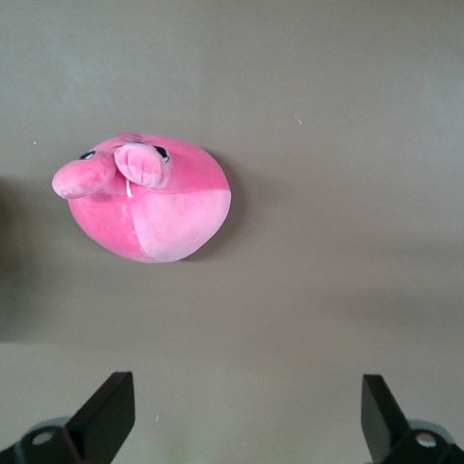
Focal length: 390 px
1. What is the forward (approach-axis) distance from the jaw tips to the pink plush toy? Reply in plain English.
Around 24.9 cm to go.
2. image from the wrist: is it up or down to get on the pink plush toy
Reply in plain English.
I'd say up.
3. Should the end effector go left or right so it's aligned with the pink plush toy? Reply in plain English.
Going by the photo, left.
